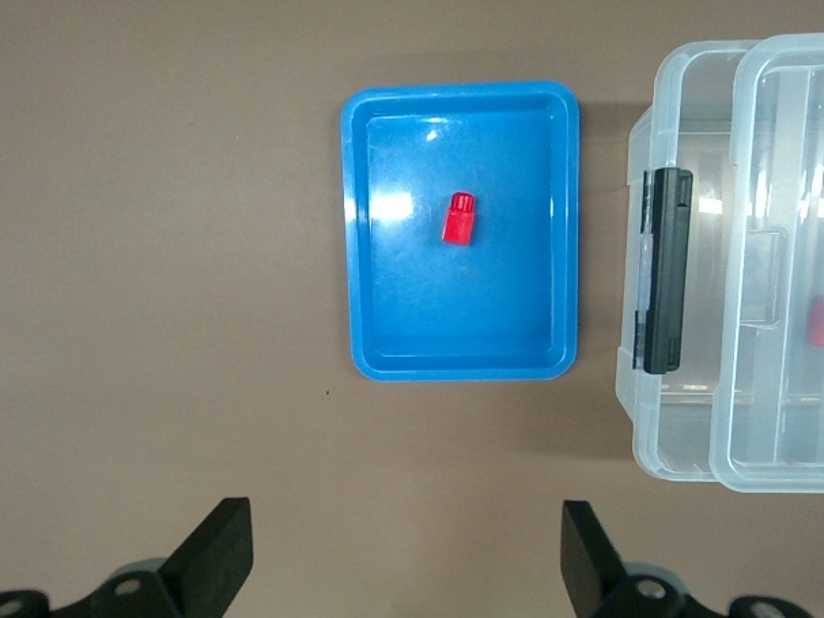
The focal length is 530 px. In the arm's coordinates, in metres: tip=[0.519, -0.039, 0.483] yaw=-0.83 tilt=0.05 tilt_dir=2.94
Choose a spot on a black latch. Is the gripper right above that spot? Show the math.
Black latch: pixel (657, 316)
Where the gripper would land: (448, 335)
Gap right in the image ~ 0.191 m
Gap up in the image ~ 0.037 m
Image right, in the arm's axes = (cos(yaw), sin(yaw)) = (cos(-0.83), sin(-0.83)) = (0.675, -0.738)
Image up, in the arm's axes = (-sin(yaw), cos(yaw)) = (0.738, 0.675)
Move = gap right * image right + gap up * image up = 0.191 * (0.675, -0.738) + 0.037 * (0.738, 0.675) = (0.156, -0.116) m
Goal = tip + move = (0.519, -0.039) + (0.156, -0.116) = (0.675, -0.155) m
Length of the move = sqrt(0.156**2 + (-0.116)**2) = 0.194 m
Lined up (within 0.02 m)? 0.194 >= 0.02, so no
